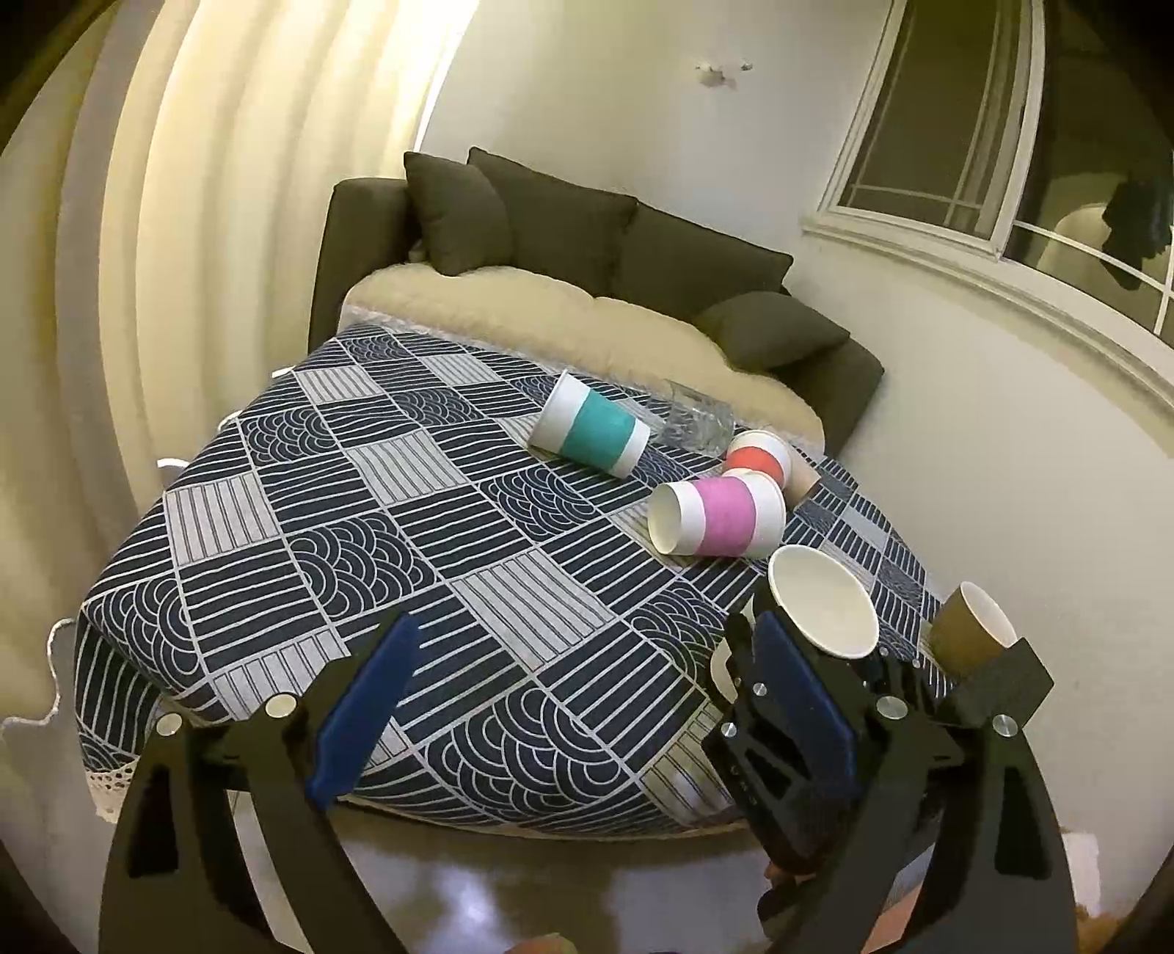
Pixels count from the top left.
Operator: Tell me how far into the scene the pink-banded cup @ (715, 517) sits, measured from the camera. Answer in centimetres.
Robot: approx. 32.0 cm
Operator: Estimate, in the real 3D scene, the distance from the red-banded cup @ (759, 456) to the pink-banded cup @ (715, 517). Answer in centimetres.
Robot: approx. 13.1 cm
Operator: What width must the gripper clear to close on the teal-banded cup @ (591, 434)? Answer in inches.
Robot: approx. 2.4 in
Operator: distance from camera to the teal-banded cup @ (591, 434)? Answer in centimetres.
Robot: approx. 37.5 cm
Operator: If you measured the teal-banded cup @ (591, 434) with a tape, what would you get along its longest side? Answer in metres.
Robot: approx. 0.093 m
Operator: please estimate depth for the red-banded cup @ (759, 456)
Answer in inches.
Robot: approx. 16.3 in
